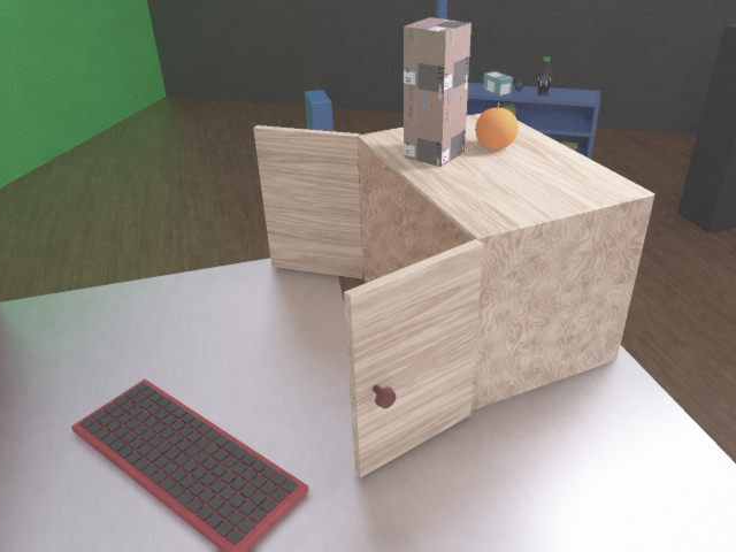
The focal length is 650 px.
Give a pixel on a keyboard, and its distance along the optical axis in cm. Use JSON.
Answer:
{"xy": [192, 466], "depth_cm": 89.0}

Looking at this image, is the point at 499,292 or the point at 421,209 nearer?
the point at 499,292

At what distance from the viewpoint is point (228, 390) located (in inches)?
40.94

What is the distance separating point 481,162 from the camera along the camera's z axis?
3.349 ft

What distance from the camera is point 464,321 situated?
0.86 m

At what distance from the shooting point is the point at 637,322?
255.3cm

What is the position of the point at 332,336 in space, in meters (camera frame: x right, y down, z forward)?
(-0.062, 0.107, 1.149)

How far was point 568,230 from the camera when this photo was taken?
873 mm

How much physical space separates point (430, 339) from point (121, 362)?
57.2cm

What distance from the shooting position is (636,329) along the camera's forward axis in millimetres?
2516

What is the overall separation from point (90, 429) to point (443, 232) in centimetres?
73.3

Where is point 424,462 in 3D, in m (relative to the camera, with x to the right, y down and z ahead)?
(0.079, 0.260, 0.902)

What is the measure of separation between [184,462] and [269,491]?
135 mm

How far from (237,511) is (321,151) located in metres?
0.63

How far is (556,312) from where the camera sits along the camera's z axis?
947 millimetres

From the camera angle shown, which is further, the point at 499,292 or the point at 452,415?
the point at 452,415

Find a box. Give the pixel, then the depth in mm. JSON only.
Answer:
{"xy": [435, 90], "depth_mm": 954}

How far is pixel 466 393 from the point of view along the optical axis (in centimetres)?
93.8

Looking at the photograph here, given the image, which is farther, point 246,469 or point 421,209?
point 421,209
